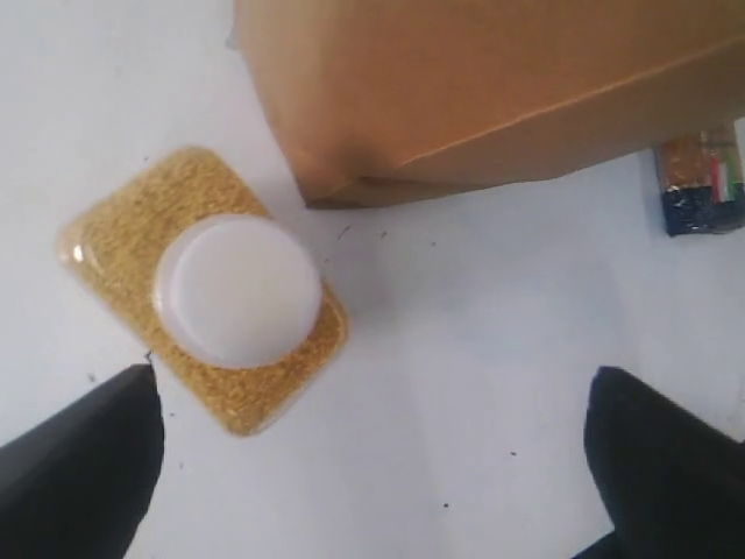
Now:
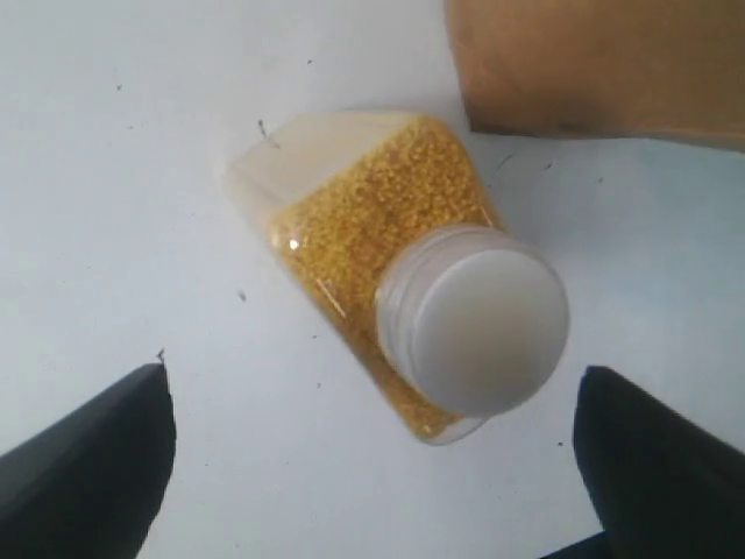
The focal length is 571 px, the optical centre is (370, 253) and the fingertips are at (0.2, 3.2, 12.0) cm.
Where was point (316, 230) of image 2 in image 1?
[100, 238]
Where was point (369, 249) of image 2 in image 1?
[153, 252]
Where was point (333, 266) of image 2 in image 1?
[120, 269]
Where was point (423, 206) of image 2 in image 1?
[198, 213]
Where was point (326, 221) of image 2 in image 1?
[109, 230]
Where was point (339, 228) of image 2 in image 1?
[122, 236]
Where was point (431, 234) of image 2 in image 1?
[196, 223]
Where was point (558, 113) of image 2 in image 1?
[352, 165]
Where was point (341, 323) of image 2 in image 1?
[135, 323]
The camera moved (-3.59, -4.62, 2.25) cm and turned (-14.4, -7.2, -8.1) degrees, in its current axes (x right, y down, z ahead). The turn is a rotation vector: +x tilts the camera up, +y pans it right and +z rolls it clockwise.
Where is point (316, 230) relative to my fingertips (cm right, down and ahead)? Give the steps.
In image 1: (100, 238)
Lens distortion: small
Without the rotation = (100, 238) rotated by (14.4, 7.2, 8.1) degrees = (188, 62)
Parallax in y = 62 - 230 = -168 px
Pixels from centre = 62 - 253 = -191 px
Depth = (focal length * move down - pixels from centre * move ahead) / parallax = (571 * (-4.62) - (-191) * 2.25) / (-168) = (-2638.02 - (-429.75)) / (-168) = -2208.27 / (-168) = 13.1 cm
Right of the camera = (x - centre x) * depth / focal length = (316 - 370) * 13.1 / 571 = -1.2 cm
Down from the camera = (y - centre y) * depth / focal length = (230 - 253) * 13.1 / 571 = -0.5 cm
From the fingertips = (right, down, depth) - fingertips = (-1.2, -0.5, 13.1) - (0.2, 3.2, 12.0) = (-1.4, -3.7, 1.1) cm
Would closing now pinch that exact spot? no
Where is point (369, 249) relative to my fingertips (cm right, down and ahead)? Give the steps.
In image 1: (153, 252)
Lens distortion: small
Without the rotation = (153, 252) rotated by (14.4, 7.2, 8.1) degrees = (238, 82)
Parallax in y = 82 - 249 = -167 px
Pixels from centre = 82 - 253 = -171 px
Depth = (focal length * move down - pixels from centre * move ahead) / parallax = (571 * (-4.62) - (-171) * 2.25) / (-167) = (-2638.02 - (-384.75)) / (-167) = -2253.27 / (-167) = 13.5 cm
Right of the camera = (x - centre x) * depth / focal length = (369 - 370) * 13.5 / 571 = 0.0 cm
Down from the camera = (y - centre y) * depth / focal length = (249 - 253) * 13.5 / 571 = -0.1 cm
From the fingertips = (right, down, depth) - fingertips = (0.0, -0.1, 13.5) - (0.2, 3.2, 12.0) = (-0.2, -3.3, 1.5) cm
Would closing now pinch that exact spot? no
